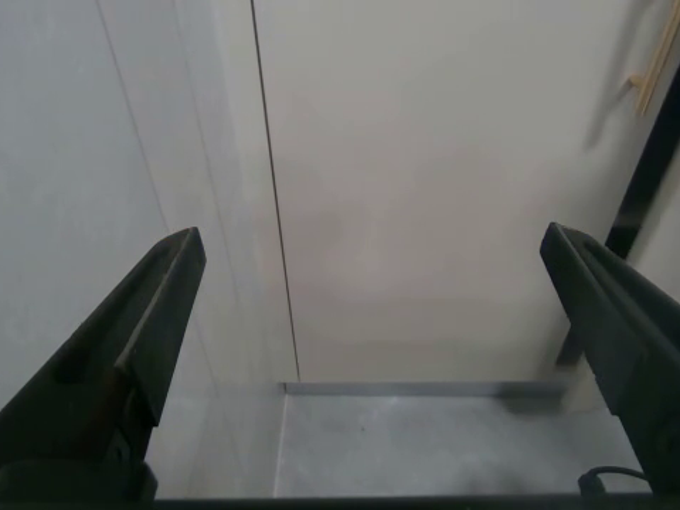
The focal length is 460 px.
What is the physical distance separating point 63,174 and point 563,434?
826 mm

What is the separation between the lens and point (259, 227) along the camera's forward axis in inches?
20.44

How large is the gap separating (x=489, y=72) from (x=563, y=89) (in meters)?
0.07

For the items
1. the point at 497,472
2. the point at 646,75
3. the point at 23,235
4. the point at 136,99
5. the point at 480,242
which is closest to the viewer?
the point at 23,235

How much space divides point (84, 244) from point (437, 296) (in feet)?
1.53

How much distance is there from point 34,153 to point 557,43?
413 millimetres

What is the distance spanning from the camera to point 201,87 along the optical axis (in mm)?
341

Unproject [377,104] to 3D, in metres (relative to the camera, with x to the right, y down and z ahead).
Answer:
(0.036, -0.142, 0.435)

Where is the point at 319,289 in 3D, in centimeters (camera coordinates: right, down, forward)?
(-2.5, 4.3, 58.2)

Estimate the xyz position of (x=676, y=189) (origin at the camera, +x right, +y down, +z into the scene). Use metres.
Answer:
(0.367, -0.072, 0.497)

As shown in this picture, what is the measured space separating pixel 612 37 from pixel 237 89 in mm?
336

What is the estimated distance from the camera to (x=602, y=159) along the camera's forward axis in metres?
0.47

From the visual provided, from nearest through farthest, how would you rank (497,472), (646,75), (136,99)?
1. (136,99)
2. (646,75)
3. (497,472)

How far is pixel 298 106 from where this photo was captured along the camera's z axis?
435mm

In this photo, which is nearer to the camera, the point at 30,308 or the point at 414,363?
the point at 30,308

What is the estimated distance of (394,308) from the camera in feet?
1.98

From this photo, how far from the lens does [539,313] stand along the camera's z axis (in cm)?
61.6

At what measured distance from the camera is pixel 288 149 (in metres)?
0.46

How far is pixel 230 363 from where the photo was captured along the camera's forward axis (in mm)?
430

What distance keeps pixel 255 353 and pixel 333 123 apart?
0.28 meters

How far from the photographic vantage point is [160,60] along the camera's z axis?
10.53 inches

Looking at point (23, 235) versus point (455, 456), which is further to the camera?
point (455, 456)

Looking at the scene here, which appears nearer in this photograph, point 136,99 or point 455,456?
point 136,99
